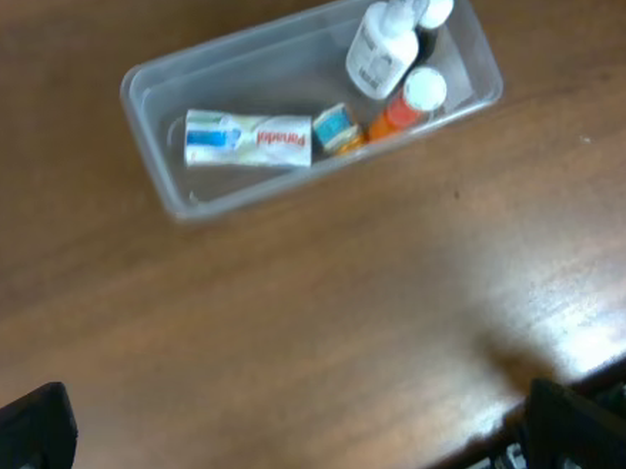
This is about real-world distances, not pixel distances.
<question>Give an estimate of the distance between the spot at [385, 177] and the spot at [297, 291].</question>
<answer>15.6 centimeters</answer>
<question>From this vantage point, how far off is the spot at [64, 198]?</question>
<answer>45.1 centimeters</answer>
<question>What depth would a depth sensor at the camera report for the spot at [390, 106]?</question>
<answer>41.4 centimeters</answer>
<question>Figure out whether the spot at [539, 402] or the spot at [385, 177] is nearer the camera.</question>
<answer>the spot at [539, 402]</answer>
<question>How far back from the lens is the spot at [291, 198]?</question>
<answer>48.7 centimeters</answer>
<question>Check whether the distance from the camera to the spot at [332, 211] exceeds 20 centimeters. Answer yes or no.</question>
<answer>yes</answer>
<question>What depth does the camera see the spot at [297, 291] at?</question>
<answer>47.9 centimeters</answer>
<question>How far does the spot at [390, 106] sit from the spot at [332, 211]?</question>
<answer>12.9 centimeters</answer>
